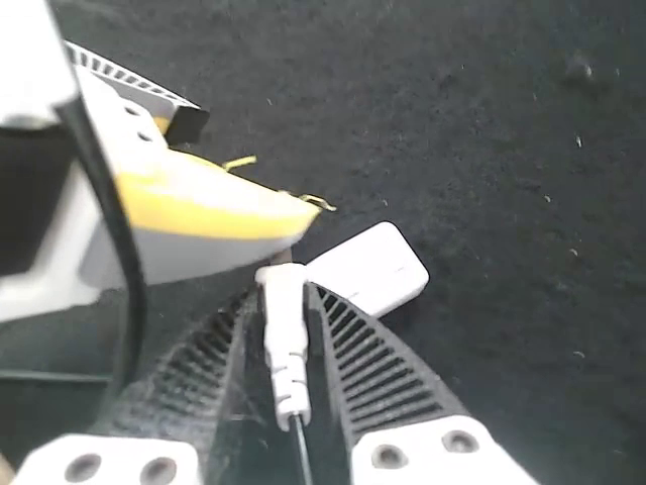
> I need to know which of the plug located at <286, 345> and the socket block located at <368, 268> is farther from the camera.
the socket block
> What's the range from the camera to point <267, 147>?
22.6 cm
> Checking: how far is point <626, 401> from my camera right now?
18.0 cm
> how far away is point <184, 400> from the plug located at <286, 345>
3.3 cm
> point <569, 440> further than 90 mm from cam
yes
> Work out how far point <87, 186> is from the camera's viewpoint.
7.7 cm
